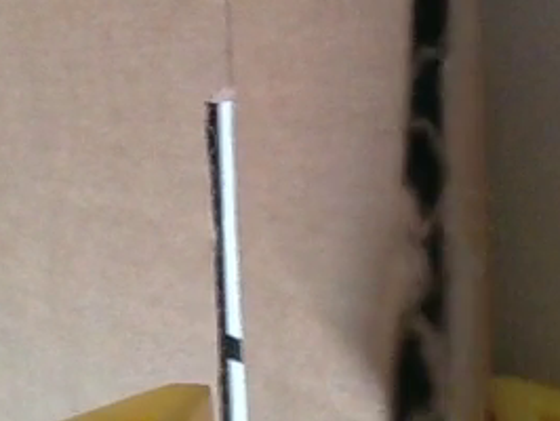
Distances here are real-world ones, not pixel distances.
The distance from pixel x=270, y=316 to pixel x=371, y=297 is one inch.
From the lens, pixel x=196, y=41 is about five inches away.
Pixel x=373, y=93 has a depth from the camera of three inches.
